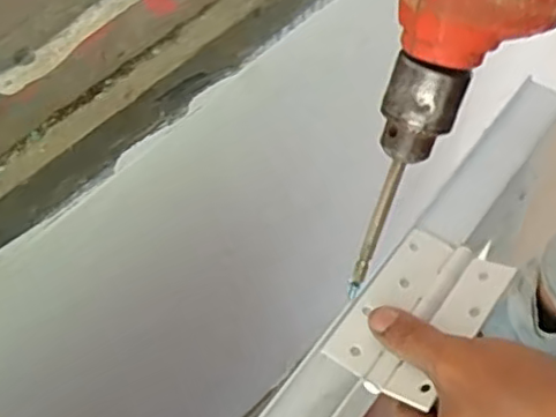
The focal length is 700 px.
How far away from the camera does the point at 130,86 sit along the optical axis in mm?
442

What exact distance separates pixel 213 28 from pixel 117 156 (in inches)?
4.23

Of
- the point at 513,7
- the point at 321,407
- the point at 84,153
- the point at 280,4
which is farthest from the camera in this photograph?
the point at 280,4

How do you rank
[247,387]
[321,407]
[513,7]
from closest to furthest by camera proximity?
[513,7] < [321,407] < [247,387]

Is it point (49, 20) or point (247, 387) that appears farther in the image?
point (247, 387)

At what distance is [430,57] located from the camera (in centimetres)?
28.4

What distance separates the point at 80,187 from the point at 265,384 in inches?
31.17

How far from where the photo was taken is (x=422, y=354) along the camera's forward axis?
1.202 ft

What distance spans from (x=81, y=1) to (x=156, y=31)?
6.0cm

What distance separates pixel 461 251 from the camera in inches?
16.99

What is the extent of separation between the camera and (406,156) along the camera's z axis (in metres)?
0.31

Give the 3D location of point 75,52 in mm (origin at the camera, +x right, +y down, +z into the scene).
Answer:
(-130, -100, 449)

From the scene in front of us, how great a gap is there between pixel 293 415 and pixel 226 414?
0.79 meters

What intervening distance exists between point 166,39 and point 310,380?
0.24 metres

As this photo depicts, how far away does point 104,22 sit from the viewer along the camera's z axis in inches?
18.15

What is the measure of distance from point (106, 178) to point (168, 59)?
9.0 cm

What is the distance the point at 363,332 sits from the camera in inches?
16.27

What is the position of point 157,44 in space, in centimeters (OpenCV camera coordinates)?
(-7.9, -10.8, 45.8)

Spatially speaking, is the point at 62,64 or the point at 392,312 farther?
the point at 62,64

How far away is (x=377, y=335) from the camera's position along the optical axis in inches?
15.61

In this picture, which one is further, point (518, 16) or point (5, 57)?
point (5, 57)

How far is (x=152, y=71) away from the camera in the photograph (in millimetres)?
449

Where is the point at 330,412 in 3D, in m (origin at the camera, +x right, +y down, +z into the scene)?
(0.029, 0.114, 0.393)
